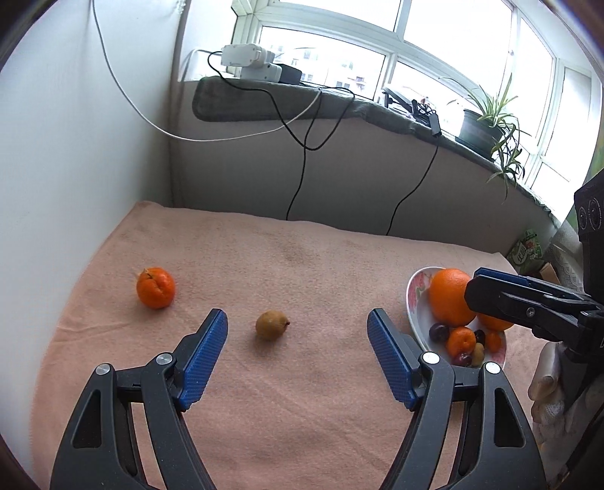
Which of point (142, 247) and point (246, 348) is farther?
point (142, 247)

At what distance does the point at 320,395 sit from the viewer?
16.7 centimetres

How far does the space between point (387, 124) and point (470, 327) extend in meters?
0.38

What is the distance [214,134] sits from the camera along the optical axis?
374mm

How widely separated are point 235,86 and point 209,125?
89 mm

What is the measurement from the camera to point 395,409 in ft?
0.52

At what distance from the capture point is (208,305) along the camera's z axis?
0.698 feet

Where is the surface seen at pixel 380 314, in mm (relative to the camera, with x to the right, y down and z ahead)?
(40, 30, 103)

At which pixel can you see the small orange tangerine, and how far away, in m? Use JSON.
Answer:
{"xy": [155, 287], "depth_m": 0.183}

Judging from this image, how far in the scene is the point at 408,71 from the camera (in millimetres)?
850

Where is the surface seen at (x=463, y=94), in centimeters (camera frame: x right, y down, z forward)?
(98.4, -92.8, 87.2)

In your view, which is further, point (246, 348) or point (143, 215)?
point (143, 215)

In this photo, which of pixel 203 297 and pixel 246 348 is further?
pixel 203 297

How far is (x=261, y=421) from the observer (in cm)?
14.0

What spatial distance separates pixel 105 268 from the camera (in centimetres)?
20.2

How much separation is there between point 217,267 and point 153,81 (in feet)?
1.04

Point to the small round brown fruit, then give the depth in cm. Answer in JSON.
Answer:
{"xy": [271, 325], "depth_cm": 19.0}

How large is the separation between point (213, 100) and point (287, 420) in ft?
1.51

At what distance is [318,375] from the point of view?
0.18 meters
